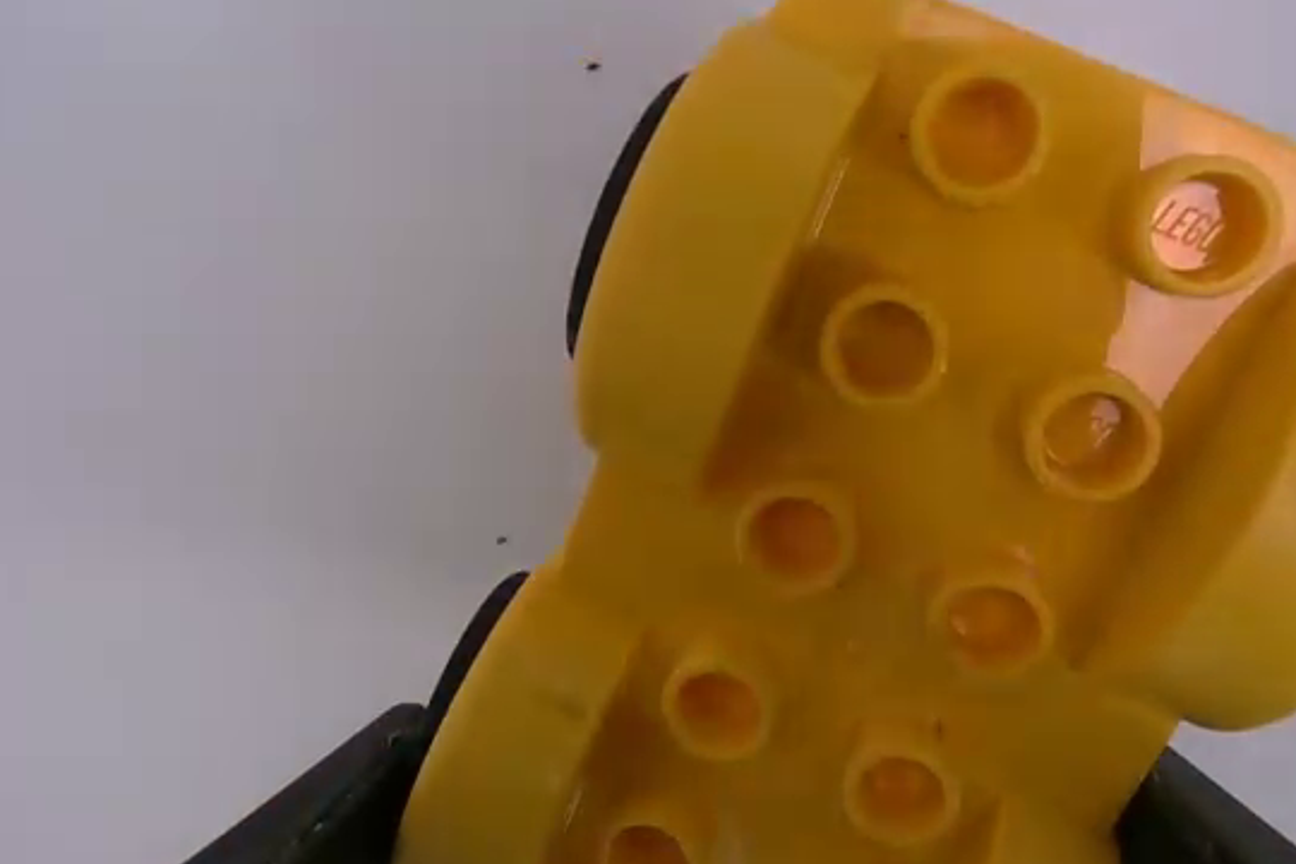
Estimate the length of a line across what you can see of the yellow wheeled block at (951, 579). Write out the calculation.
Real span ≈ 5.4 cm
Edge pixels: (580, 430), (1289, 714)
Apparent span = √((1289 - 580)² + (714 - 430)²) = 764 px
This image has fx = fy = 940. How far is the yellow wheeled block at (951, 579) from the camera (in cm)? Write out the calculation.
Distance = focal length × real span / apparent span = 940 × 5.4 / 764 = 6.6 cm
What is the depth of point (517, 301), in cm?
13.3
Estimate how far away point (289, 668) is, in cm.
15.0
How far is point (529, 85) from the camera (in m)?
0.125
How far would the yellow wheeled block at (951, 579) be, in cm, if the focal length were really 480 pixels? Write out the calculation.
Distance = focal length × real span / apparent span = 480 × 5.4 / 764 = 3.4 cm
